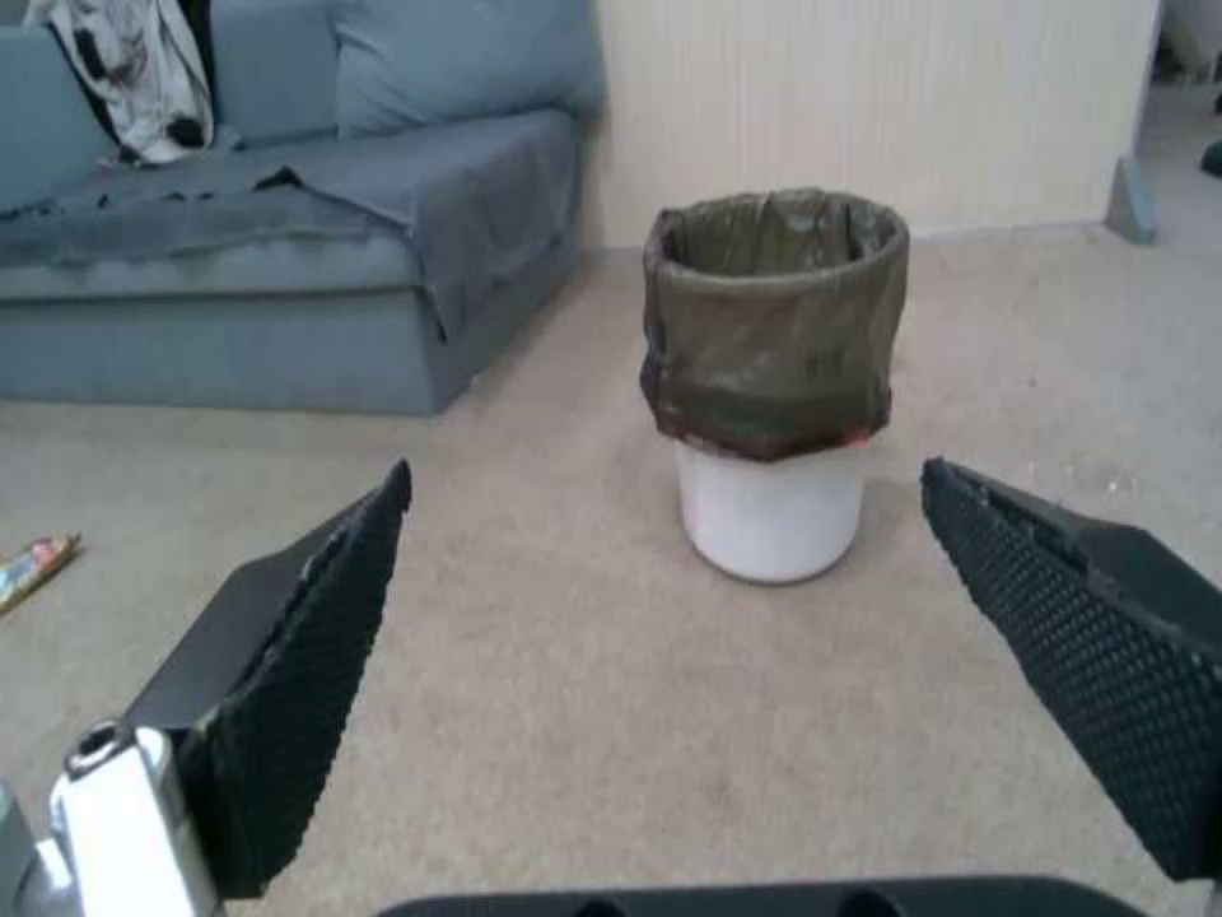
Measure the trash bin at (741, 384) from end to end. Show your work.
Physical size ≈ 23.7 cm
Edge pixels: (641, 382), (888, 388)
Size in pixels = √((888 − 641)² + (388 − 382)²) = 247 px
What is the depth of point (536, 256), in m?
1.335
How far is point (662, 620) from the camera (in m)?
0.640
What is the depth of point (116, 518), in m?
0.856
